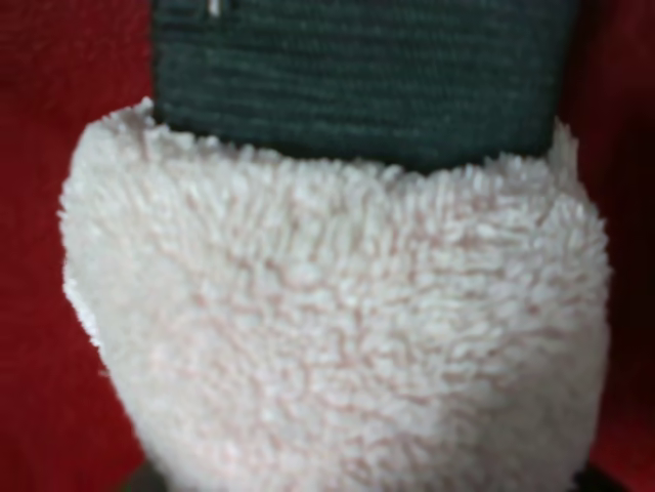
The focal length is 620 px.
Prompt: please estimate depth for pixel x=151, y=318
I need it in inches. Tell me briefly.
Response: Looking through the camera, pixel x=151, y=318 is about 2.7 in away.

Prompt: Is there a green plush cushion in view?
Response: nope

